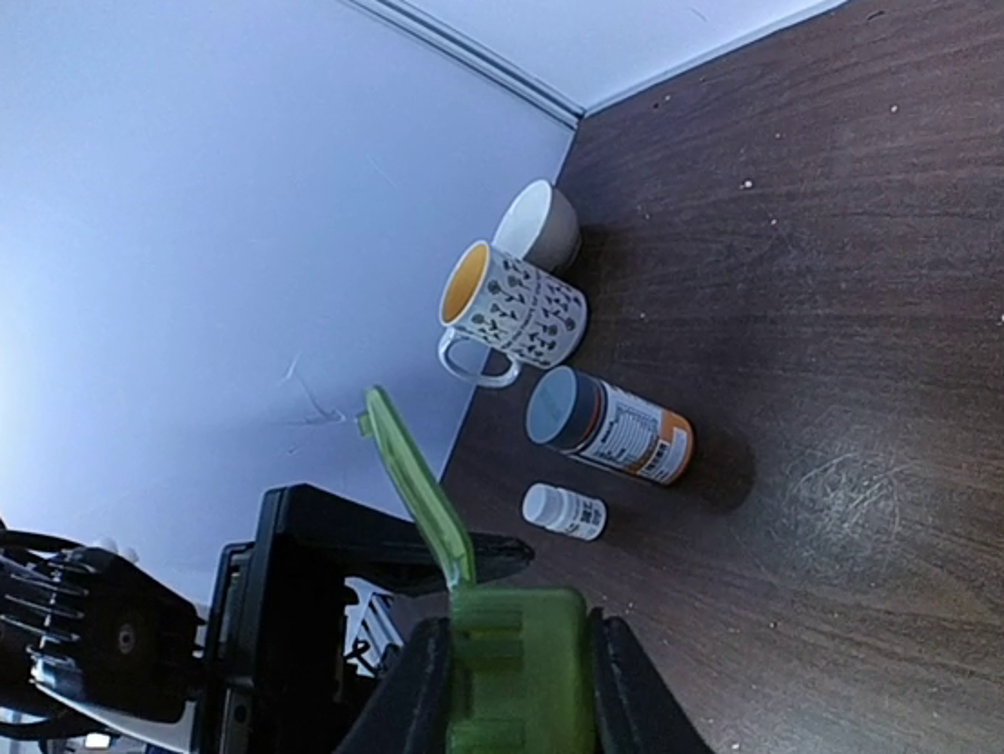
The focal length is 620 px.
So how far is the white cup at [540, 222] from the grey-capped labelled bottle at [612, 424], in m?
0.322
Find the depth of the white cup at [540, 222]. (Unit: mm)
645
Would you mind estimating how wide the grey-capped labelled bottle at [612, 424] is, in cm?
5.0
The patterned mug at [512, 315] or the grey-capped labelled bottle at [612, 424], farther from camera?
patterned mug
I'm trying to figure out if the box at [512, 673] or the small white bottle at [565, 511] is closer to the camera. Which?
box
